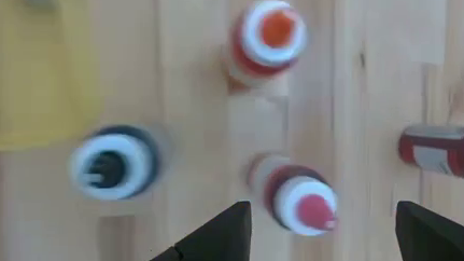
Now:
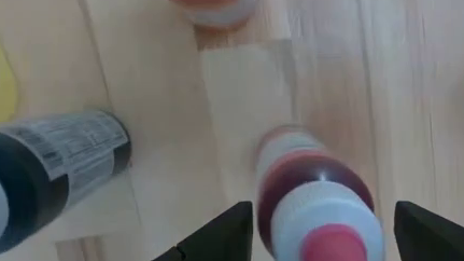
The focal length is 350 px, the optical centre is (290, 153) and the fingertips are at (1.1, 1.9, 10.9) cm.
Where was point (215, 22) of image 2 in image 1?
[245, 81]
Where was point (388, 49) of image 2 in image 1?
[346, 110]
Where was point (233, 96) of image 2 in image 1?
[246, 129]
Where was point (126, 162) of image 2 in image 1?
[168, 163]
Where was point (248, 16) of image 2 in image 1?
[264, 82]
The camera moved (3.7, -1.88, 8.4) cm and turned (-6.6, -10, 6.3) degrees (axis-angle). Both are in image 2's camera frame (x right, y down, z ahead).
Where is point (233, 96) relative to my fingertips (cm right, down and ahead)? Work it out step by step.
In image 1: (246, 129)
Lens distortion: small
Without the rotation = (246, 129) rotated by (6.6, 10, -6.3) degrees = (302, 90)
Parallax in x = 302 − 233 = 69 px
Pixels from centre = 302 − 290 = 12 px
Depth = (focal length × move right − pixels from centre × move ahead) / parallax = (350 × 3.7 − 12 × 8.4) / 69 = (1295 − 100.8) / 69 = 1194.2 / 69 = 17.3 cm
Right of the camera = (x − centre x) × depth / focal length = (233 − 290) × 17.3 / 350 = -2.8 cm
Down from the camera = (y − centre y) × depth / focal length = (96 − 153) × 17.3 / 350 = -2.8 cm
From the fingertips = (right, down, depth) − fingertips = (-2.8, -2.8, 17.3) − (1.1, 1.9, 10.9) = (-3.9, -4.7, 6.4) cm
Would closing now pinch that exact spot? no
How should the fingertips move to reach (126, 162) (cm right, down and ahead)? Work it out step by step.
In image 1: (168, 163)
Lens distortion: small
Without the rotation = (168, 163) rotated by (6.6, 10, -6.3) degrees = (233, 133)
Parallax in x = 233 − 126 = 107 px
Pixels from centre = 233 − 290 = -57 px
Depth = (focal length × move right − pixels from centre × move ahead) / parallax = (350 × 3.7 − (-57) × 8.4) / 107 = (1295 − (-478.8)) / 107 = 1773.8 / 107 = 16.6 cm
Right of the camera = (x − centre x) × depth / focal length = (126 − 290) × 16.6 / 350 = -7.8 cm
Down from the camera = (y − centre y) × depth / focal length = (162 − 153) × 16.6 / 350 = 0.4 cm
From the fingertips = (right, down, depth) − fingertips = (-7.8, 0.4, 16.6) − (1.1, 1.9, 10.9) = (-8.9, -1.5, 5.7) cm
Would closing now pinch that exact spot? no
